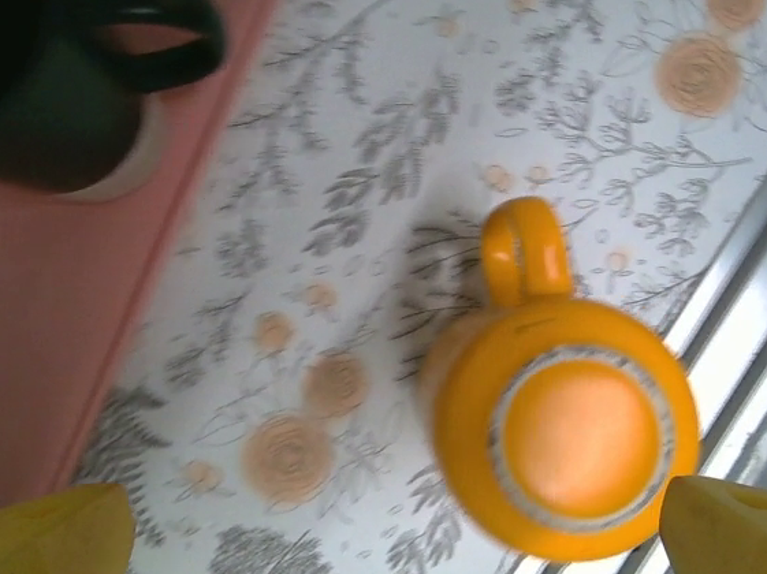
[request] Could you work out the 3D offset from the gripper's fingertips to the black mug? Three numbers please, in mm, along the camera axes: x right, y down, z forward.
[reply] -101, -94, 60
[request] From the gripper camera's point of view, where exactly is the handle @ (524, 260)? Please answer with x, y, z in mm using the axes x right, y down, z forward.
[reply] 44, -16, 168
